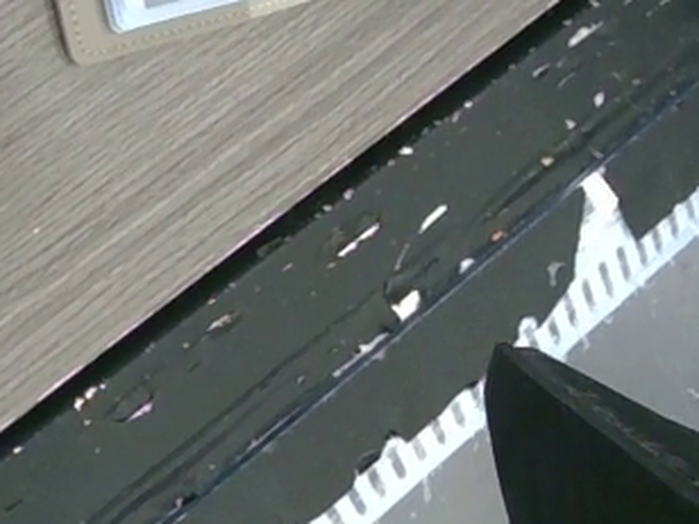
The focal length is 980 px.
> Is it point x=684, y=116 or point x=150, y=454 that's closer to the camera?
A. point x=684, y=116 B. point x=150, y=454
B
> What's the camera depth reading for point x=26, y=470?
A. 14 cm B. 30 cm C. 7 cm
B
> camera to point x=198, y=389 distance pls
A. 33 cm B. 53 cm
A
